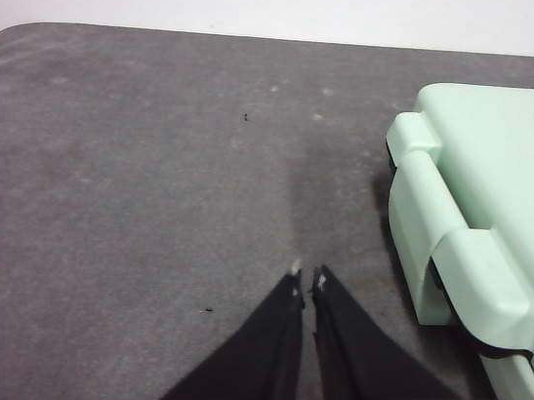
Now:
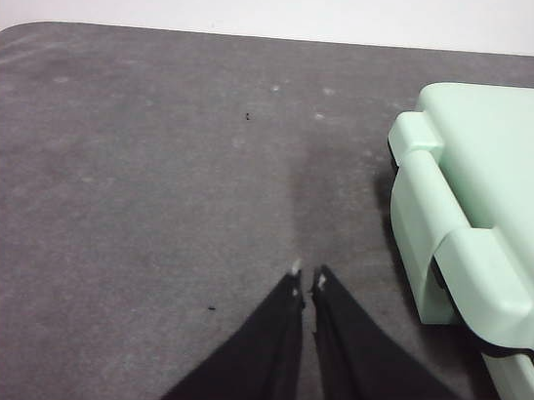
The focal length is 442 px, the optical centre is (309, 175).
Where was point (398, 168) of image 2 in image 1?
[396, 168]
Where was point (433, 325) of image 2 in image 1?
[431, 326]
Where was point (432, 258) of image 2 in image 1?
[430, 258]
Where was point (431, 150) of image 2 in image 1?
[430, 151]
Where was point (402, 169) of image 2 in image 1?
[400, 169]
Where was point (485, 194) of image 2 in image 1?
[483, 195]
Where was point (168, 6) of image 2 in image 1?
[166, 6]
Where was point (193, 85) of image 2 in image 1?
[192, 86]
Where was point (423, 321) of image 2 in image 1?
[420, 322]
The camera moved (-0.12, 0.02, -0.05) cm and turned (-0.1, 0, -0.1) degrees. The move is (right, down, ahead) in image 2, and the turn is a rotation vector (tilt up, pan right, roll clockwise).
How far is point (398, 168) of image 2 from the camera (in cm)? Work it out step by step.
Match in image 1: (396, 168)
Lens distortion: small
With the camera's turn undone = (396, 168) rotated by (0.1, 0, 0.1) degrees = (396, 167)
Parallax in x = 396 - 398 = -2 px, too small to triangulate
Depth: about 28.7 cm
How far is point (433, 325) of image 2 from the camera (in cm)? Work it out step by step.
Match in image 1: (431, 326)
Lens distortion: small
With the camera's turn undone = (431, 326) rotated by (0.1, 0, 0.1) degrees = (431, 325)
Parallax in x = 431 - 433 = -2 px, too small to triangulate
Depth: about 25.6 cm
